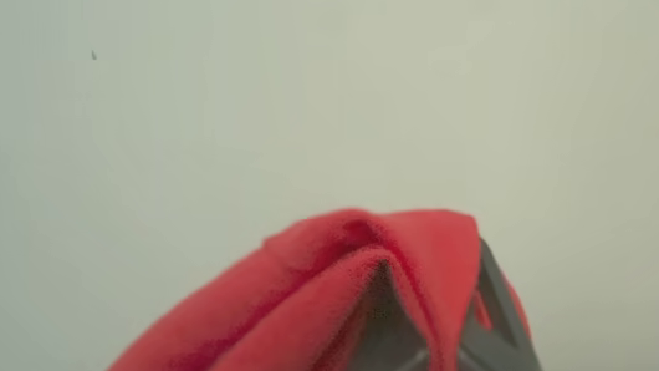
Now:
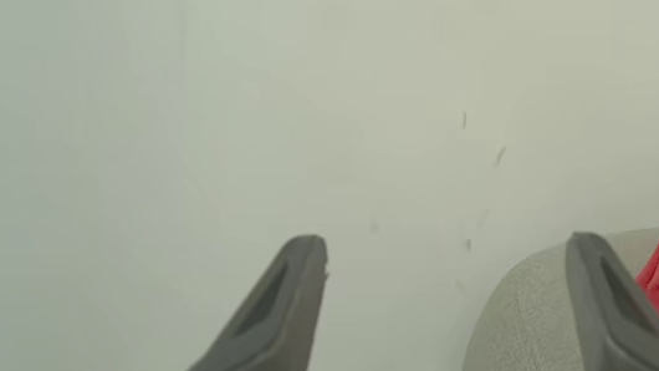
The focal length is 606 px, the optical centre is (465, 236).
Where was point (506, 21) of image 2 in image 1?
[323, 203]
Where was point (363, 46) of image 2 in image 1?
[193, 207]
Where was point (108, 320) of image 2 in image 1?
out of view
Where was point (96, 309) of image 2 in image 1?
out of view
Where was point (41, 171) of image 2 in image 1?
out of view
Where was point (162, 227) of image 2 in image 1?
out of view
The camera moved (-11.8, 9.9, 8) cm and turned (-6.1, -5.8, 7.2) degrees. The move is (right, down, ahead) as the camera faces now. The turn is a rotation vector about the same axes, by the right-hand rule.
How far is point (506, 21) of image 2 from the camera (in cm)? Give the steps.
Match in image 1: (323, 203)
Lens distortion: small
With the camera's turn undone = (323, 203) rotated by (6.1, 5.8, -7.2) degrees = (378, 153)
Shift in y = 153 - 21 = 132 px
Pixels from centre = 153 - 236 = -83 px
Depth = (focal length · move down - pixels from centre · move ahead) / shift = (606 · 9.9 - (-83) · 8) / 132 = (5999.4 - (-664)) / 132 = 6663.4 / 132 = 50.5 cm
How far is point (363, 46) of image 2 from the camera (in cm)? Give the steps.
Match in image 1: (193, 207)
Lens distortion: small
With the camera's turn undone = (193, 207) rotated by (6.1, 5.8, -7.2) degrees = (256, 174)
Shift in y = 174 - 46 = 128 px
Pixels from centre = 174 - 236 = -62 px
Depth = (focal length · move down - pixels from centre · move ahead) / shift = (606 · 9.9 - (-62) · 8) / 128 = (5999.4 - (-496)) / 128 = 6495.4 / 128 = 50.7 cm
